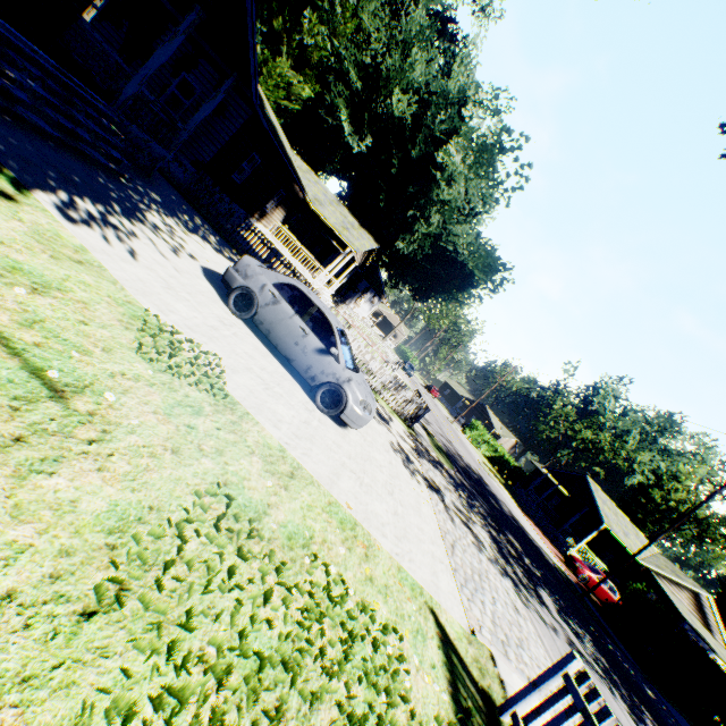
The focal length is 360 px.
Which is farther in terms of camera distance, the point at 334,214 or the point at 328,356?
the point at 334,214

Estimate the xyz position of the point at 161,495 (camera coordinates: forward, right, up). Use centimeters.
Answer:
(307, -170, -112)

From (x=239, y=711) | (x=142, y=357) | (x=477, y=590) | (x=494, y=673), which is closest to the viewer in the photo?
(x=239, y=711)

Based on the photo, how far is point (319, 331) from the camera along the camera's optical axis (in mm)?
8242

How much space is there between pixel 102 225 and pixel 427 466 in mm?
11422

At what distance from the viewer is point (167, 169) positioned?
1714 cm

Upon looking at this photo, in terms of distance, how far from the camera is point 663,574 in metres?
30.3

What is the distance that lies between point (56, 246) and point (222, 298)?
409 centimetres

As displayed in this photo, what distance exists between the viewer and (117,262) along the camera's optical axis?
18.6ft

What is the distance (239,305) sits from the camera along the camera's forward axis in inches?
329

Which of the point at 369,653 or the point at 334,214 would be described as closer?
the point at 369,653

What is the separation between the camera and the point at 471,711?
419cm

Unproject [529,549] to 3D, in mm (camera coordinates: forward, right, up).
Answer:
(18047, 8262, -9277)

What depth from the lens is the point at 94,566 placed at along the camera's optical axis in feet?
7.43

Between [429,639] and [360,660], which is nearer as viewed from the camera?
[360,660]

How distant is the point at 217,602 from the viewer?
2736 millimetres

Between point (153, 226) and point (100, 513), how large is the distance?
8090 mm

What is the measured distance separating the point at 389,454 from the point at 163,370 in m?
7.04

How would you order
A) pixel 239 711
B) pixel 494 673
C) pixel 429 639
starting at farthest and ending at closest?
pixel 494 673 → pixel 429 639 → pixel 239 711

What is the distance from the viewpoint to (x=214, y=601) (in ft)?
8.95

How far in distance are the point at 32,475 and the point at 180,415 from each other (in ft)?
5.62

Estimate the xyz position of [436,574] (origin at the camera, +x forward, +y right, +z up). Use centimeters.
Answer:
(645, 130, -376)

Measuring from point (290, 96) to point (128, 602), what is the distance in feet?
118
